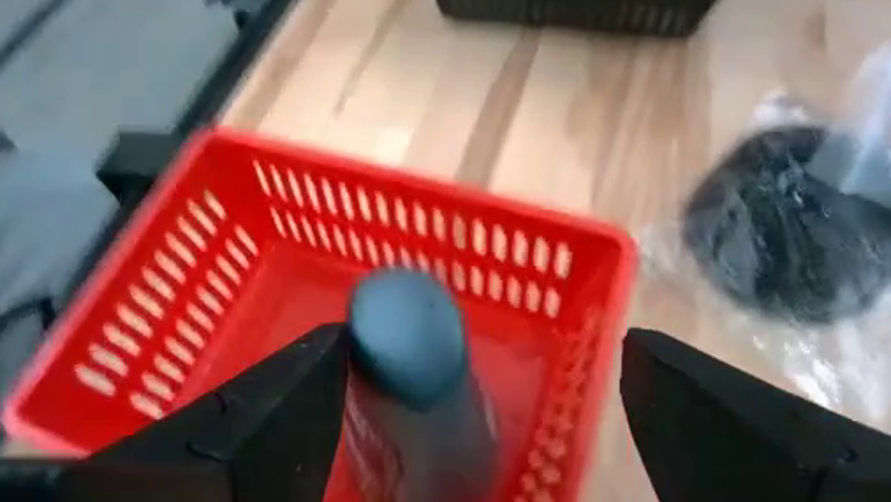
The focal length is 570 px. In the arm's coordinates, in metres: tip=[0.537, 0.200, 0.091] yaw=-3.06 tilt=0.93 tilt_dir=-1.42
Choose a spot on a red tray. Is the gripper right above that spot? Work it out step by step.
Red tray: pixel (272, 219)
Spot straight below the gripper: (488, 457)
Error right in the image ~ -0.080 m
Error up in the image ~ 0.087 m
Image right, in the arm's axes = (cos(yaw), sin(yaw)) = (cos(-3.06), sin(-3.06)) = (-0.997, -0.082)
Image up, in the arm's axes = (-sin(yaw), cos(yaw)) = (0.082, -0.997)
Move = error right * image right + error up * image up = -0.080 * (-0.997, -0.082) + 0.087 * (0.082, -0.997) = (0.087, -0.080) m
Goal = tip + move = (0.537, 0.200) + (0.087, -0.080) = (0.624, 0.120) m
Length of the move = sqrt(0.087**2 + (-0.080)**2) = 0.118 m
Lined up (within 0.02 m)? 0.118 >= 0.02, so no
